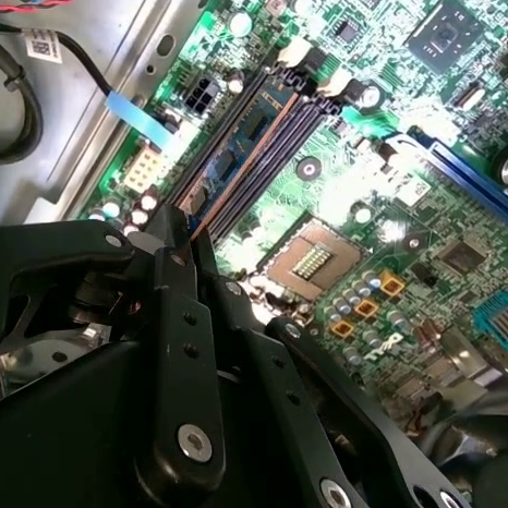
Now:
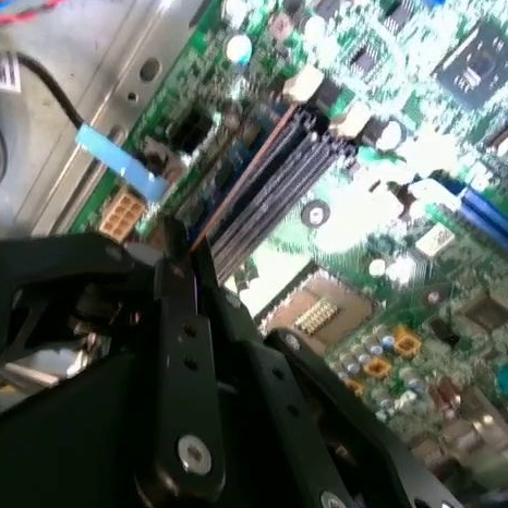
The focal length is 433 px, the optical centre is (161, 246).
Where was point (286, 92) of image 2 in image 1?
[280, 59]
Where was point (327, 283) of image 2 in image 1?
[320, 232]
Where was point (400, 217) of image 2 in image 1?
[382, 170]
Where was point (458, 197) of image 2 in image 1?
[429, 151]
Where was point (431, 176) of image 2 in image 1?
[407, 132]
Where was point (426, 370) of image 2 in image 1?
[411, 312]
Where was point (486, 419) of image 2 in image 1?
[463, 353]
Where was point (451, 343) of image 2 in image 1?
[431, 285]
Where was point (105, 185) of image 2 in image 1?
[128, 146]
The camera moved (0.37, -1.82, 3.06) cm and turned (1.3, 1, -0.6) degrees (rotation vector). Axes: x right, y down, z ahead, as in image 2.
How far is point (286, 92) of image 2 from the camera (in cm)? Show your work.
Same point in image 1: (280, 59)
Lens distortion: small
With the camera's turn undone = (280, 59) rotated by (-1.3, -1, 0.6) degrees = (273, 73)
Disparity in y = 73 - 92 = -19 px
Pixels from centre = 73 - 246 = -173 px
Depth = (focal length * move down - pixels from centre * move ahead) / disparity = (433 * (-1.82) - (-173) * 3.06) / (-19) = (-788.06 - (-529.38)) / (-19) = -258.68 / (-19) = 13.6 cm
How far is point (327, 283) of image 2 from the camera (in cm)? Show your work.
Same point in image 1: (320, 232)
Lens distortion: small
With the camera's turn undone = (320, 232) rotated by (-1.3, -1, 0.6) degrees = (311, 244)
Disparity in y = 244 - 283 = -39 px
Pixels from centre = 244 - 246 = -2 px
Depth = (focal length * move down - pixels from centre * move ahead) / disparity = (433 * (-1.82) - (-2) * 3.06) / (-39) = (-788.06 - (-6.12)) / (-39) = -781.94 / (-39) = 20.0 cm
